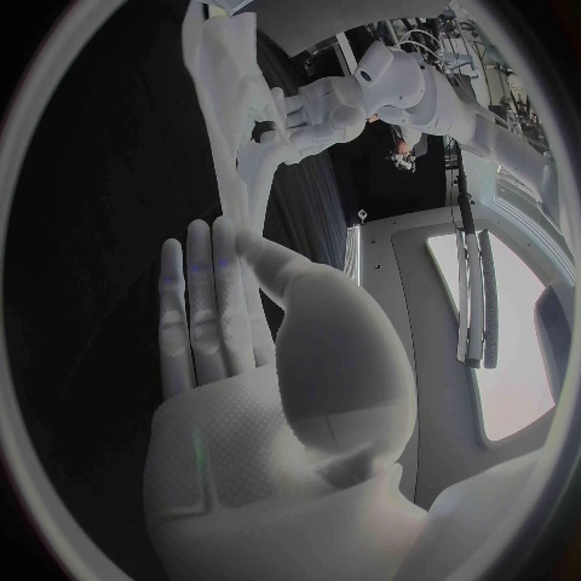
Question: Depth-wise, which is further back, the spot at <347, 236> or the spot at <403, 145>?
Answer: the spot at <347, 236>

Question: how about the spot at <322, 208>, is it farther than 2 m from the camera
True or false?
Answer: false

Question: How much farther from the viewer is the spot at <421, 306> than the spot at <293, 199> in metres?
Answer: 0.29 m

